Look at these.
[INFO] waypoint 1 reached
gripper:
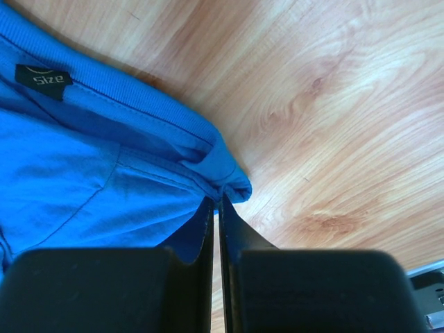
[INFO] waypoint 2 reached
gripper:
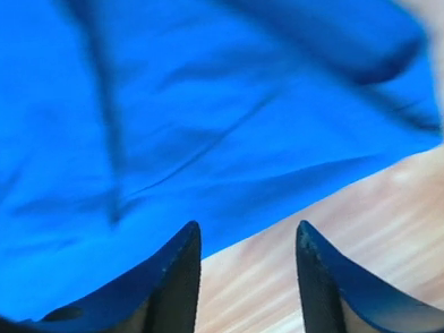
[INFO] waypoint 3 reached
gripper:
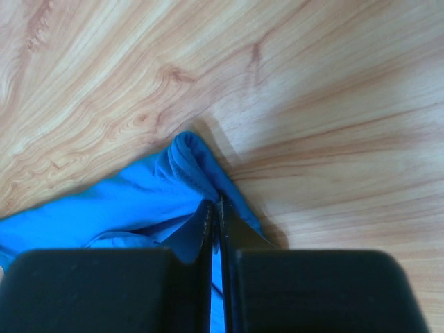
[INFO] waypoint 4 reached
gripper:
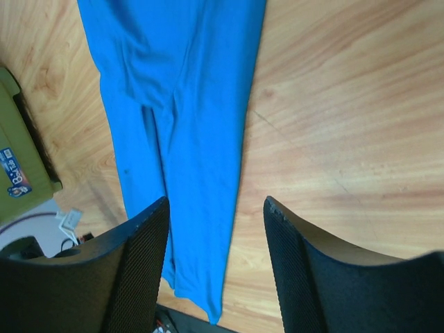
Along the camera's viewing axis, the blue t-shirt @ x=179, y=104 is thirty centimetres out.
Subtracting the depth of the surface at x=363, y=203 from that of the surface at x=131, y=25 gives five centimetres.
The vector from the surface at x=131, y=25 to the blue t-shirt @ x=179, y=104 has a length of ten centimetres.
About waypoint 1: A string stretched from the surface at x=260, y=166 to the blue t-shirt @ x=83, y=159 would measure nine centimetres.
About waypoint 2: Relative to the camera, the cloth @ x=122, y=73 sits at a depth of twenty centimetres.
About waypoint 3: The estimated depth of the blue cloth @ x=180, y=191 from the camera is fifteen centimetres.
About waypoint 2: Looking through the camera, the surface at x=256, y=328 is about thirty centimetres away.
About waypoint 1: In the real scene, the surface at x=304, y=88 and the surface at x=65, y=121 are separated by eleven centimetres, point to point.
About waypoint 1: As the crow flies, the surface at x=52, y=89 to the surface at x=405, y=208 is twenty centimetres.
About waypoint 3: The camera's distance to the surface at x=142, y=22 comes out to twelve centimetres.
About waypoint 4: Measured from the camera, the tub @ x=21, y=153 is sixty centimetres away.
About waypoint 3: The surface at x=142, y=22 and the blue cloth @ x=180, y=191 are nine centimetres apart.
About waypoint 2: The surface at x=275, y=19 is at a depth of seventeen centimetres.
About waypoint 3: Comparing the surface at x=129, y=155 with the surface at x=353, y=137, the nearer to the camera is the surface at x=353, y=137.
